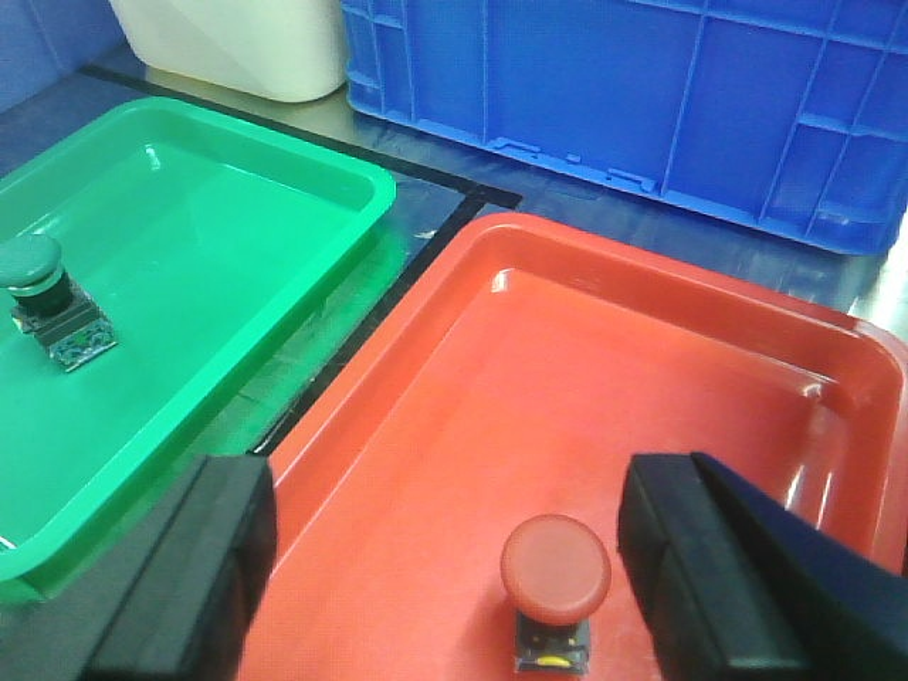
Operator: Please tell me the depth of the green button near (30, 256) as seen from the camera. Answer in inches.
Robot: about 14.4in
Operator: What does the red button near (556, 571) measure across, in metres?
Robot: about 0.037m
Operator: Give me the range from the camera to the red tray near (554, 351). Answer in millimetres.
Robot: about 404mm
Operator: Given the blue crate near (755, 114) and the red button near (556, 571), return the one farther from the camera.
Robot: the blue crate
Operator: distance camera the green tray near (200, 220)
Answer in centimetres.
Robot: about 50.1cm
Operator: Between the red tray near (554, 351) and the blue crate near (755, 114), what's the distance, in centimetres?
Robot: about 18.6cm
